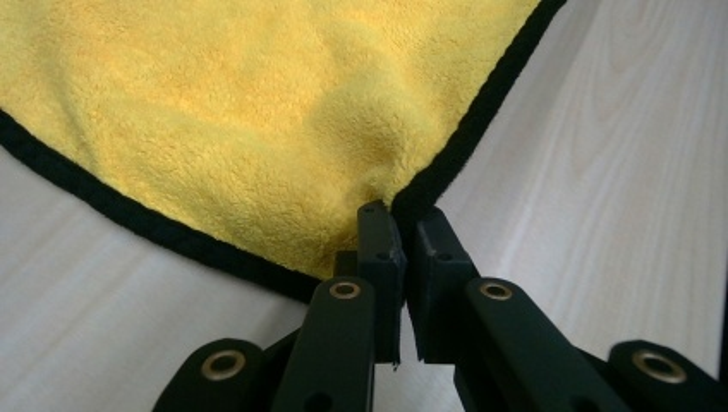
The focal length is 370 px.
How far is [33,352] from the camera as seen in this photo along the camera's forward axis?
111 mm

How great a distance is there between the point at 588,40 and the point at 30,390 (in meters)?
0.294

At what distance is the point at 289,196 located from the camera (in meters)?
0.117

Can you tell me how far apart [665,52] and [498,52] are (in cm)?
11.9

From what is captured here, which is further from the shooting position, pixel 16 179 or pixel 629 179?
pixel 629 179

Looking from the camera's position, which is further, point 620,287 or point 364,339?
point 620,287

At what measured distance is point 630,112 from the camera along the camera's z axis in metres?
0.192

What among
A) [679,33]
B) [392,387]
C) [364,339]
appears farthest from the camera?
[679,33]

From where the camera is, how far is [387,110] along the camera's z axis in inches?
5.42

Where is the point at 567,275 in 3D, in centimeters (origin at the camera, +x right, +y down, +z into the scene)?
(7.9, 2.7, 14.4)

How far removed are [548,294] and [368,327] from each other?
0.345 feet

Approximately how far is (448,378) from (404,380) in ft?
0.048

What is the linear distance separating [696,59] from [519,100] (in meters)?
0.128

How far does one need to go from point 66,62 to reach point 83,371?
0.376ft

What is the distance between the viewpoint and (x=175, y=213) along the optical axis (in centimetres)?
11.9

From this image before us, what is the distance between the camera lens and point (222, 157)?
124 mm

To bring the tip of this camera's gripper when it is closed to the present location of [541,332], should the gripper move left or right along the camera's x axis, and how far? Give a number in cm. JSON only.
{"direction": "right", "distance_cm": 1.9}

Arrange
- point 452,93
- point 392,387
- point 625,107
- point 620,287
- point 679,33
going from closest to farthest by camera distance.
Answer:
1. point 392,387
2. point 620,287
3. point 452,93
4. point 625,107
5. point 679,33

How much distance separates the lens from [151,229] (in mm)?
123

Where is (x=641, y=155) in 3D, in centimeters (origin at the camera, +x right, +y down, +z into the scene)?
(13.4, -2.5, 17.9)

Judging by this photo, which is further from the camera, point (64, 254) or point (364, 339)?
point (64, 254)

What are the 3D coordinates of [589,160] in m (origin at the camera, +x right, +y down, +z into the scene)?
(0.106, -0.022, 0.174)

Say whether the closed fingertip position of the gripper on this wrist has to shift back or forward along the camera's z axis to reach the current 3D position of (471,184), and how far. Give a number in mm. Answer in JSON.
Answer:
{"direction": "forward", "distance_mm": 46}

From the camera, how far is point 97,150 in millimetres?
124

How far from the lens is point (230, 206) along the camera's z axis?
0.116 meters

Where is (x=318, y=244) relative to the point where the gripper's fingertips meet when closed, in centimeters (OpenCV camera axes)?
(-2.4, 0.4, 0.2)

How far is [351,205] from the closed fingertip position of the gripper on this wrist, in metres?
0.020
